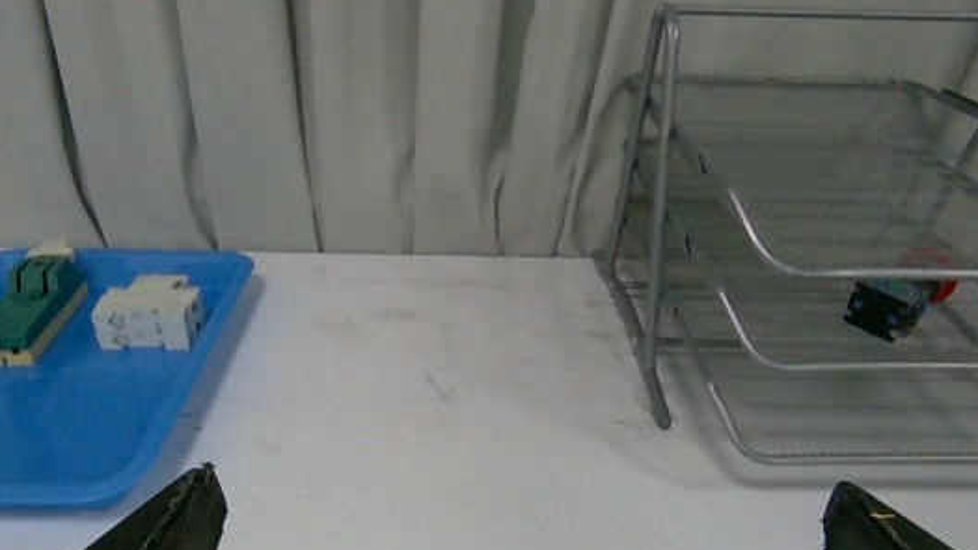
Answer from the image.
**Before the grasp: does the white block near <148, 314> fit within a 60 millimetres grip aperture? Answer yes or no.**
No

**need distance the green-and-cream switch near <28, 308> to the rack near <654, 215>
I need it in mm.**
490 millimetres

